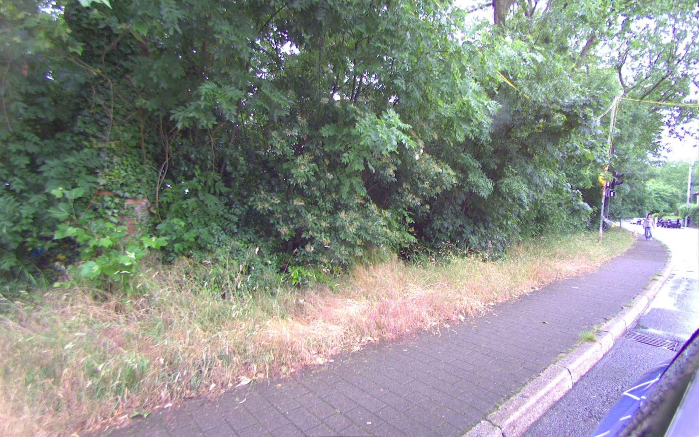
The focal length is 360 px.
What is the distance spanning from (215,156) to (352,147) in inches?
70.2

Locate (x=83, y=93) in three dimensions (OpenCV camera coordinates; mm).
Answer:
(-2766, -1236, 3822)

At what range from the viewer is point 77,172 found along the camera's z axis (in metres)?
3.58

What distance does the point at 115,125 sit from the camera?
3931 mm

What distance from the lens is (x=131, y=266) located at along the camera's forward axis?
3.35 metres

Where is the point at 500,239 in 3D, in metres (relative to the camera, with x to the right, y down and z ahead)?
(4.18, 0.65, 9.74)

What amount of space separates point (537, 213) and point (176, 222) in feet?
36.5

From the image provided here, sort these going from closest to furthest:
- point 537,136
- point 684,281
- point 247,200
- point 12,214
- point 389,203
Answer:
point 12,214 < point 247,200 < point 389,203 < point 537,136 < point 684,281

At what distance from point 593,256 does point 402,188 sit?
748cm

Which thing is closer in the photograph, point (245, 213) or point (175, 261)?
point (175, 261)

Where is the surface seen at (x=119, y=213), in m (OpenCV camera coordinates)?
(-2.43, -0.01, 3.90)

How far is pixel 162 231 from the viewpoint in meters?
4.03

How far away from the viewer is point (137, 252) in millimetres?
3319

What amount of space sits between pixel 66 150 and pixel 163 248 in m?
1.38

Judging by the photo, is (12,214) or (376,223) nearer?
(12,214)

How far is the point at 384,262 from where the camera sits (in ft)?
21.4

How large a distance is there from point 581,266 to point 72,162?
9.65 m

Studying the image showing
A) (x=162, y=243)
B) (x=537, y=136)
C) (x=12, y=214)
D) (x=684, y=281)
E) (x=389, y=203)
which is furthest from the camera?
(x=684, y=281)

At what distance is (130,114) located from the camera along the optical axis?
12.8ft

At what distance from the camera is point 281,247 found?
6316 mm

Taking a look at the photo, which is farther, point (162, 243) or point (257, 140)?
point (257, 140)

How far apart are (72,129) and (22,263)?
138 centimetres

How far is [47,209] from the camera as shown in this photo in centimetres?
329
